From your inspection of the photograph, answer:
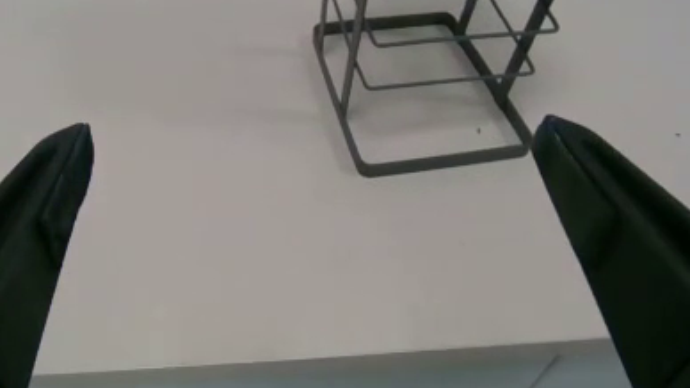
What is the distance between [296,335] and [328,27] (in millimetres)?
258

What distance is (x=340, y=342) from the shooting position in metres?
0.29

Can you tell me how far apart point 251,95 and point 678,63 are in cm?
33.2

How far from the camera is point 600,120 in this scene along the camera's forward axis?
0.42 metres

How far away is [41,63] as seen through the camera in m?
0.40

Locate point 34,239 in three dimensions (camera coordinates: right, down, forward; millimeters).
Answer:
(-51, 7, 90)

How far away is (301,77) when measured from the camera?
417mm

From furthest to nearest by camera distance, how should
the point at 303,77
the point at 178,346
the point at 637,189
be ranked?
1. the point at 303,77
2. the point at 178,346
3. the point at 637,189

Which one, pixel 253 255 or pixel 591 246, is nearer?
pixel 591 246

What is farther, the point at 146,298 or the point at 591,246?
the point at 146,298

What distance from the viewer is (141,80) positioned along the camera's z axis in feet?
1.31

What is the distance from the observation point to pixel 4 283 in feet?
0.26

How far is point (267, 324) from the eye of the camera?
11.32 inches

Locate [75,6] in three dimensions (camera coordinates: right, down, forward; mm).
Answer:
(-226, -158, 457)

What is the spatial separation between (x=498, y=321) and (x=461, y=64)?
0.21 m

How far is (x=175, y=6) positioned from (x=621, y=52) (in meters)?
0.36

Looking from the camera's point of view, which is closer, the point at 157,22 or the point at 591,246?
the point at 591,246

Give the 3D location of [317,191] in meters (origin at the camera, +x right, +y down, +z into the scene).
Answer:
(-0.017, -0.002, 0.347)

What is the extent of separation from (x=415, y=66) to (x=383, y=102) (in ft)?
0.16

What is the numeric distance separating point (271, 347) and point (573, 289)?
0.534 feet

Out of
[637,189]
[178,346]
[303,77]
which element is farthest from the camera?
[303,77]

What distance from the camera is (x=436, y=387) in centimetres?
35.2

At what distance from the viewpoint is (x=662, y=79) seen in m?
0.46
